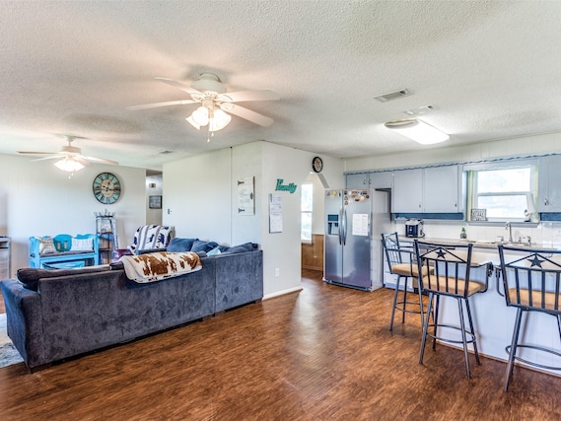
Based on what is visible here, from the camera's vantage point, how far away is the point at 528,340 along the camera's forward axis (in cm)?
273

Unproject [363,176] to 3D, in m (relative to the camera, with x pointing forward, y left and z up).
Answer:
(6.03, -1.54, 0.63)

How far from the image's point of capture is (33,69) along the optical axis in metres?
2.30

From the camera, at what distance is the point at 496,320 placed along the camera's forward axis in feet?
9.57

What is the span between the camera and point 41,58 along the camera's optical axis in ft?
7.02

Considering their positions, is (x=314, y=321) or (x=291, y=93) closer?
(x=291, y=93)

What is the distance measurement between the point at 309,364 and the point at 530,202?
3.84 metres

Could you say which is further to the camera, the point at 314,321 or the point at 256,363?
the point at 314,321

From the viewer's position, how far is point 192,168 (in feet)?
19.5

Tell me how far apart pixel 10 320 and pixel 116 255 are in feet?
11.1

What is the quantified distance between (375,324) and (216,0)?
3485mm

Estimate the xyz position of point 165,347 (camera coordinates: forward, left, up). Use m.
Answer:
(3.02, 1.11, -1.32)

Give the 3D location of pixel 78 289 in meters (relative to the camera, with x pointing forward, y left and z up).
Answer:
(2.73, 1.77, -0.69)

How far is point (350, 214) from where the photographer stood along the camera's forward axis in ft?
17.8

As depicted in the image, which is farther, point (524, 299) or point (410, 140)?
point (410, 140)

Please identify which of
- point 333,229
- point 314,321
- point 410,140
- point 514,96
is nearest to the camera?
point 514,96

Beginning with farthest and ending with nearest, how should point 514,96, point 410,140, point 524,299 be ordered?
1. point 410,140
2. point 514,96
3. point 524,299

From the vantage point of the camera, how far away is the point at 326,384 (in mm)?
2433

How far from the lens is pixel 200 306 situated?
145 inches

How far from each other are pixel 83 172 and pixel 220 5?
6.16 meters

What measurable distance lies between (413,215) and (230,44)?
4543 millimetres

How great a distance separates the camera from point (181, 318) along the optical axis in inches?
138

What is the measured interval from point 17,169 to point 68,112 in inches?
140
